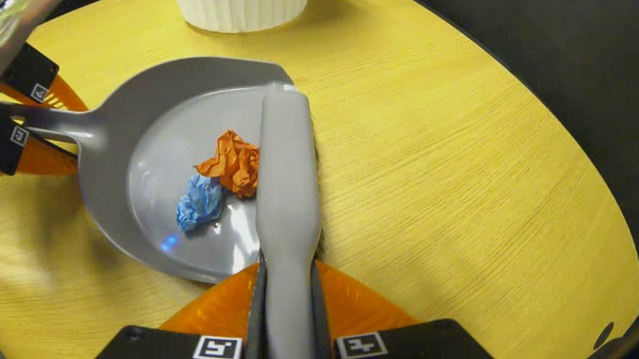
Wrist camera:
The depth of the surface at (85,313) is 15.6 centimeters.
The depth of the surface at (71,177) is 20.5 centimeters.
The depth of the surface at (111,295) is 17.1 centimeters.
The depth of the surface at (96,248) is 18.5 centimeters.
